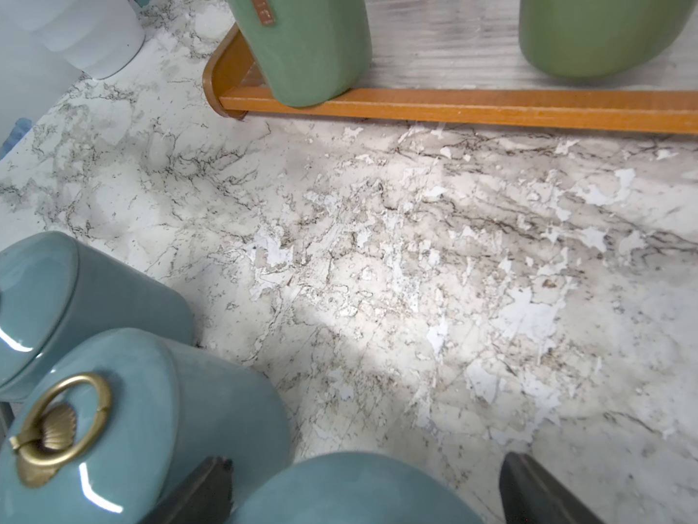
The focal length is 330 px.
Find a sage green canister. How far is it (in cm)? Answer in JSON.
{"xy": [309, 41], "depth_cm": 18.5}
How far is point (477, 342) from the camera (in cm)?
15.3
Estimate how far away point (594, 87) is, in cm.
17.8
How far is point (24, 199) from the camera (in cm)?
36.0
